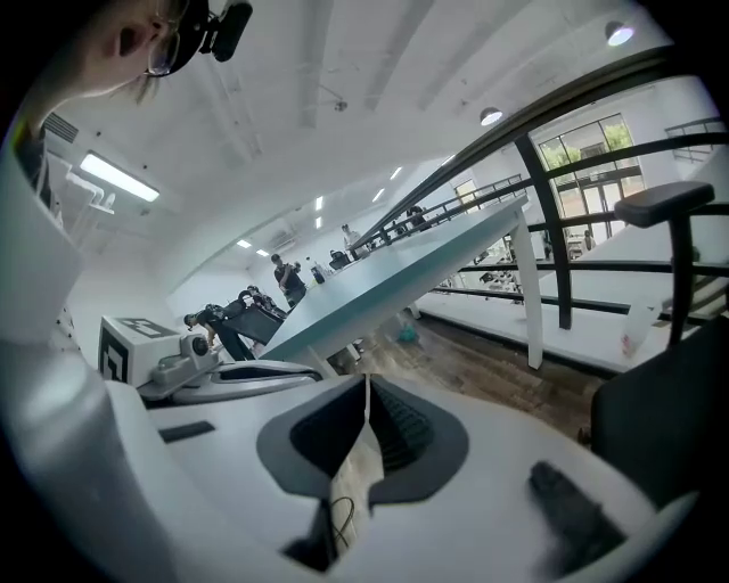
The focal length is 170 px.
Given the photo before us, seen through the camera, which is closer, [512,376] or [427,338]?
[512,376]

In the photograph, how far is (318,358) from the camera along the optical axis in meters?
0.28

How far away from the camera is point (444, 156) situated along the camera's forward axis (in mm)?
3545

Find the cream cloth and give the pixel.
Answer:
(354,477)

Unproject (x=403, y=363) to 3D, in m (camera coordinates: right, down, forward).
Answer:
(0.258, 0.562, 1.209)

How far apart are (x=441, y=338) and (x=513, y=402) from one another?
0.71m

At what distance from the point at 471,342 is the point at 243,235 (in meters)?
3.46

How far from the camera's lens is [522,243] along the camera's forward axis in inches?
17.40

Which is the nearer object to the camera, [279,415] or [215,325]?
[279,415]

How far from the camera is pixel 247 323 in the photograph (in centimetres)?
136.5

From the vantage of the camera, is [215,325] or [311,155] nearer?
[215,325]

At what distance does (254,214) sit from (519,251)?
3.42m

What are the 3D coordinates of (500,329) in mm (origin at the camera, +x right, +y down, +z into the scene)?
(770, 239, 847)

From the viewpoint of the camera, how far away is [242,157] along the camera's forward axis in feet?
6.90

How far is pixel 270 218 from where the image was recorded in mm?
2603

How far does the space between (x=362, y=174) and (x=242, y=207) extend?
2.34 metres

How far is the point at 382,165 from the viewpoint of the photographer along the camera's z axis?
3.14 meters

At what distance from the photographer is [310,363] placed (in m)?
0.28
